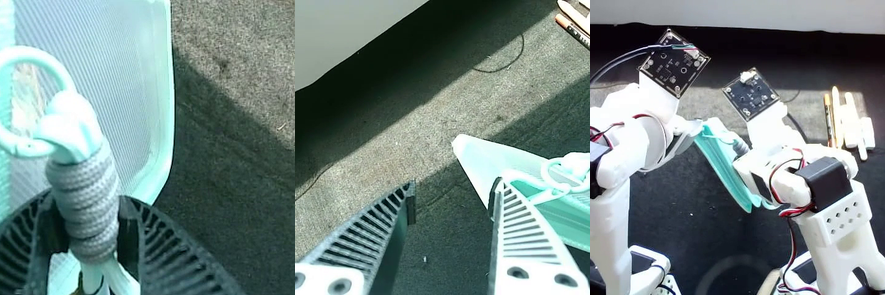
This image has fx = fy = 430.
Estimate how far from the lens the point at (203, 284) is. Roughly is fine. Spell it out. four inches
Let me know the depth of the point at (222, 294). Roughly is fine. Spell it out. four inches
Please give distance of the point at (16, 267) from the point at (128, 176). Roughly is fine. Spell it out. eight inches
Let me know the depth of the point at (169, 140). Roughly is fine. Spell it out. twelve inches
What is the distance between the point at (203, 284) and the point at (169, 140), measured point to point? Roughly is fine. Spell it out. nine inches
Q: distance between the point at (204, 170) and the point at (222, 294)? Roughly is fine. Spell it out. nine inches
